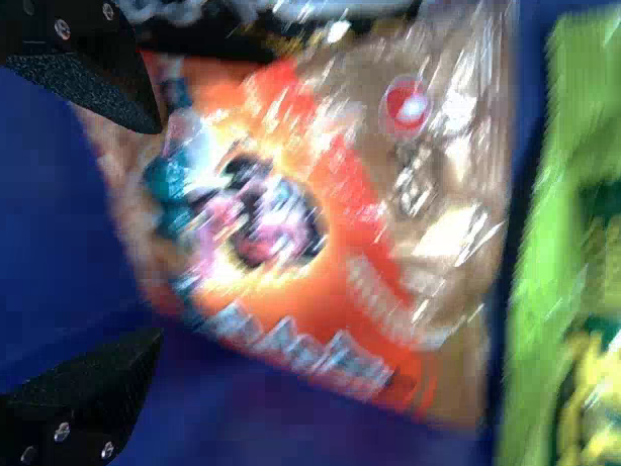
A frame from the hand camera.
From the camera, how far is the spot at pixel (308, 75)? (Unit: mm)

Approximately 138mm.

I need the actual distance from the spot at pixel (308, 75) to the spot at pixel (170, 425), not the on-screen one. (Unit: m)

Approximately 0.167m.

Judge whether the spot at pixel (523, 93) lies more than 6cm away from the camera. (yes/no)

Yes.

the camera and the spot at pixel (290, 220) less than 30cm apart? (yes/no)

Yes.

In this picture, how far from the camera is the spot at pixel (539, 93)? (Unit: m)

Approximately 0.129m.

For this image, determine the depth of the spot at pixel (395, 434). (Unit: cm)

Approximately 17.6cm.

